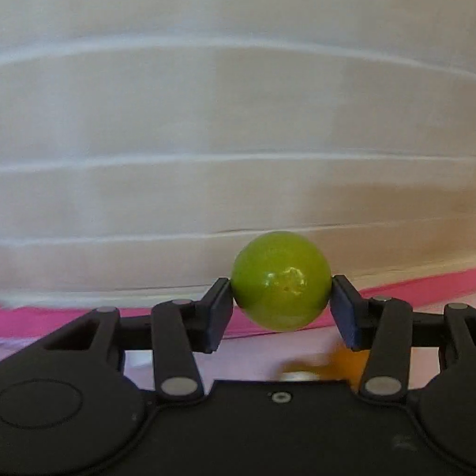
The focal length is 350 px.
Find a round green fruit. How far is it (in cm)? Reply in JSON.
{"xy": [282, 280], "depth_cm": 13.2}
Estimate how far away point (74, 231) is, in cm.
23.2
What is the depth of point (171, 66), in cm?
17.1
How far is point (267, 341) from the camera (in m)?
0.316
